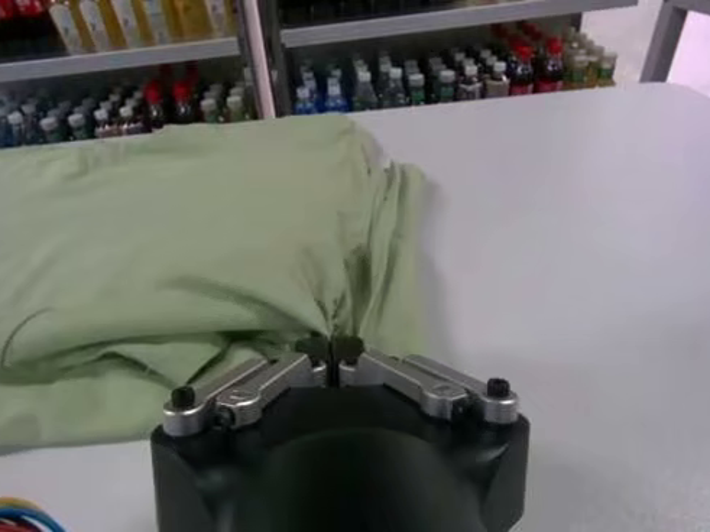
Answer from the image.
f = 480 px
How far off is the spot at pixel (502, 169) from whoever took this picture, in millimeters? About 369 millimeters.
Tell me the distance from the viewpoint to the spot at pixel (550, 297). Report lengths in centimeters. About 25.8 centimeters.
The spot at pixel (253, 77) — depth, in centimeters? About 110.3 centimeters.
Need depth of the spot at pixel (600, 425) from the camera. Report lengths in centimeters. About 19.6 centimeters.
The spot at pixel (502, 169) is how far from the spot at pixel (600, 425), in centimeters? About 22.2 centimeters.
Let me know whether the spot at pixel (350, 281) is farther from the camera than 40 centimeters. Nope.
